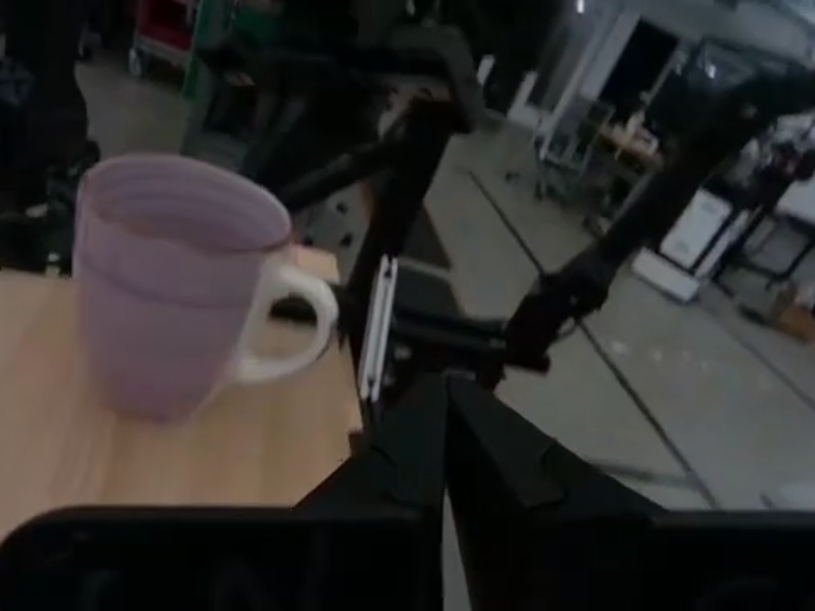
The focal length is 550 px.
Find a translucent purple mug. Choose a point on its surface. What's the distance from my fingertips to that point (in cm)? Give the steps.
Where the fingertips would meet: pixel (452, 407), depth ≈ 11.0 cm
Translucent purple mug: pixel (184, 270), depth ≈ 21.3 cm
Forward = object depth - fingertip depth = 21.3 - 11.0 = 10.3 cm
Right of the fingertips ≈ -9.4 cm
Down from the fingertips ≈ -3.5 cm
Distance = sqrt(forward^2 + right^2 + down^2) = sqrt(10.3^2 + (-9.4)^2 + (-3.5)^2) = 14.4 cm
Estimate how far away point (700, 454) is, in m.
2.234
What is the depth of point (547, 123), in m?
4.541
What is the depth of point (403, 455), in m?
0.070
